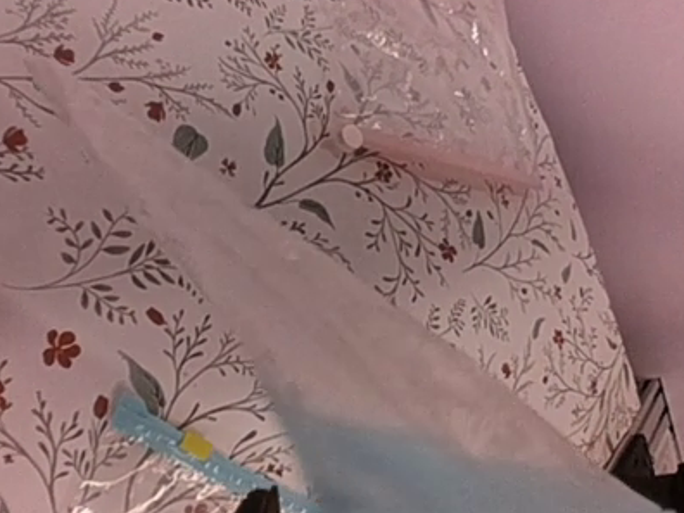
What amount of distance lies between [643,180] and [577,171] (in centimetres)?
8.2

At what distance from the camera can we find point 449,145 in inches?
17.98

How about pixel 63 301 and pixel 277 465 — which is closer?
pixel 63 301

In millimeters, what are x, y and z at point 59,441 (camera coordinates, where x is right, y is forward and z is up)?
(-115, 214, -76)

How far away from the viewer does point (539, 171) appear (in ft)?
1.846

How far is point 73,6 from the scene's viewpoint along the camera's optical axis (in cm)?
26.4

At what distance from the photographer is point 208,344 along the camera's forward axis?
0.274 m

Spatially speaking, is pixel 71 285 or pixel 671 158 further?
pixel 671 158

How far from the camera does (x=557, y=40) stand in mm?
633

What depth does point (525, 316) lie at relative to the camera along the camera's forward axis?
1.545 feet

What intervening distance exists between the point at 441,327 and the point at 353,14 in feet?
0.793

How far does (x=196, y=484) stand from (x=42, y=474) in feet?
0.231

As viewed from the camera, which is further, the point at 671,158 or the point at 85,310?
the point at 671,158

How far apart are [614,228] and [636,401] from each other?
0.669ft

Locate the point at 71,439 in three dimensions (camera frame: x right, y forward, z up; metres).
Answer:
(-0.111, 0.217, -0.076)

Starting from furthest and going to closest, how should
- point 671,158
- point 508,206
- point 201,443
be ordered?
point 671,158
point 508,206
point 201,443

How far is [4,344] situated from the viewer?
209mm

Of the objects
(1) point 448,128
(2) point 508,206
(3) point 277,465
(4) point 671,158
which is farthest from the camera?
(4) point 671,158

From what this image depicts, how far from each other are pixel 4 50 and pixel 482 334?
1.175 ft

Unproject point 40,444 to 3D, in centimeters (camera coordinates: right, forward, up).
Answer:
(-12.1, 20.8, -7.7)

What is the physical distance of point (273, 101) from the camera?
0.343 metres

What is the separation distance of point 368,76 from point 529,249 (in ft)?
0.702

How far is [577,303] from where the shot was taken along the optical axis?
0.547 m
